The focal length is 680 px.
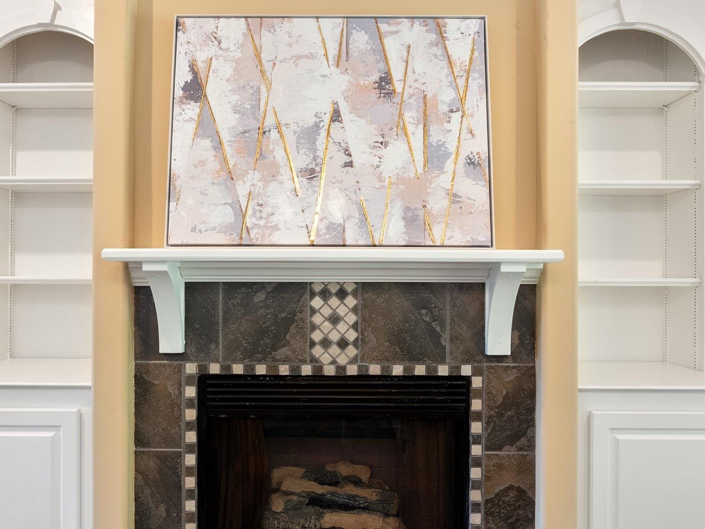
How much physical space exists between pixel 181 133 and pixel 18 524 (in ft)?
4.79

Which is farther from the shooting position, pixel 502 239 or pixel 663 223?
pixel 663 223

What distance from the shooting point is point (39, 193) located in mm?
2986

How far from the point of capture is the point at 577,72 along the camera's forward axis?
234cm

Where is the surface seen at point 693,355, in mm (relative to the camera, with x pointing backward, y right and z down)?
(-2759, 1365, 366)

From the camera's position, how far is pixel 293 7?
2.37m

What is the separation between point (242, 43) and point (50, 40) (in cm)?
117

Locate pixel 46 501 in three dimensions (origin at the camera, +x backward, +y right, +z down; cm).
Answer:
(-233, -106, 82)

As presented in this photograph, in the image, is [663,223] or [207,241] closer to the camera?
[207,241]

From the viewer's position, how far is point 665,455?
2370 millimetres

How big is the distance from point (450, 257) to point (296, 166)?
60cm

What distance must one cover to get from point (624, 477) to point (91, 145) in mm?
2476

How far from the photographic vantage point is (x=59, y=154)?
298 cm

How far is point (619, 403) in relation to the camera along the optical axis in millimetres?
2385

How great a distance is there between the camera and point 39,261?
9.80 ft

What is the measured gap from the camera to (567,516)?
225 centimetres

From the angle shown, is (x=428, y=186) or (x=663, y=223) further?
(x=663, y=223)

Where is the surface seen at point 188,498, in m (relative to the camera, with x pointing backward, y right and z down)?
(-2.32, -0.56, 0.80)

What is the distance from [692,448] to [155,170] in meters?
2.08

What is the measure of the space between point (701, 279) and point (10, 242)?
2.89 meters

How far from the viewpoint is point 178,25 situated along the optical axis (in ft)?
7.65
